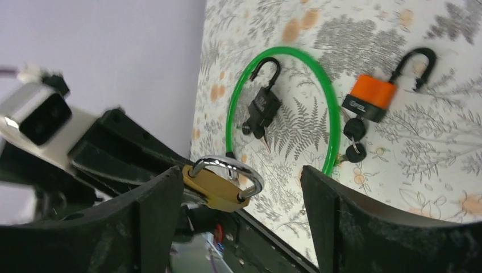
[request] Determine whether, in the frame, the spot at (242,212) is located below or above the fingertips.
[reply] The spot at (242,212) appears below the fingertips in the frame.
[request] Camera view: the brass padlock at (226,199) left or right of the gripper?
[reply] Relative to the end effector, the brass padlock at (226,199) falls on the left.
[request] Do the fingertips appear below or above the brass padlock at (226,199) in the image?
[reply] In the image, the fingertips are above the brass padlock at (226,199).
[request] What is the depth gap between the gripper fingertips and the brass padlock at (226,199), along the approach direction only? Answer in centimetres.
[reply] Only counting the approach direction, the brass padlock at (226,199) is forward of the fingertip plane by 1.9 centimetres.
